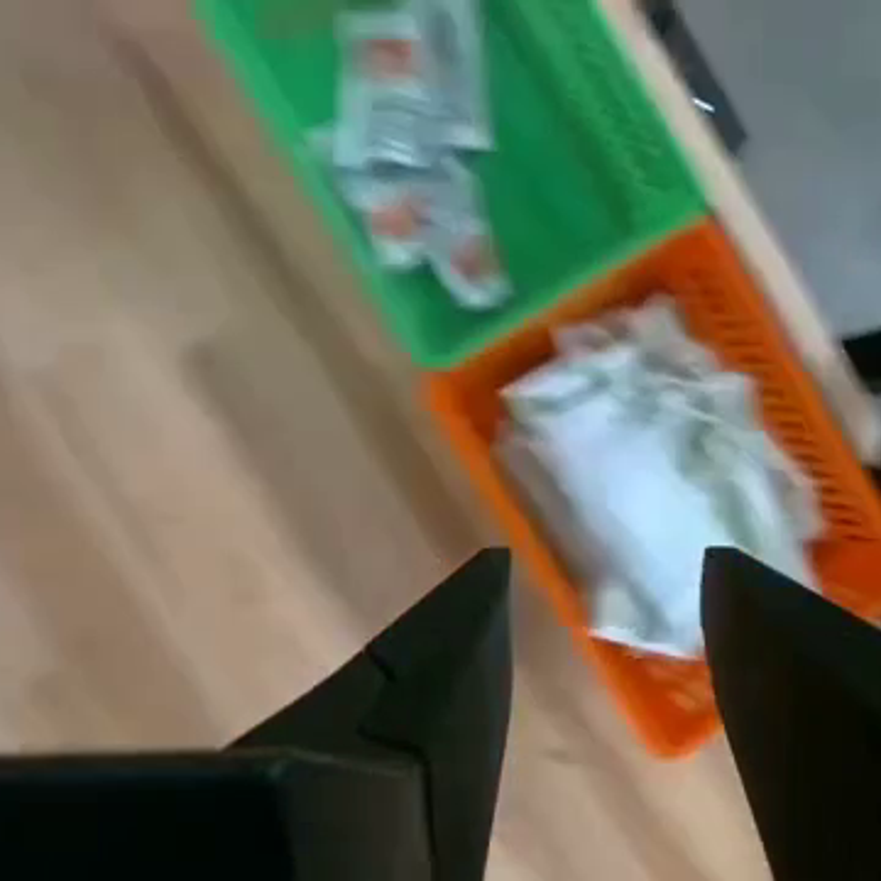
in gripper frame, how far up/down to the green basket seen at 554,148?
5.4 cm up
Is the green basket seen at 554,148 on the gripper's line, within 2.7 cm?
No
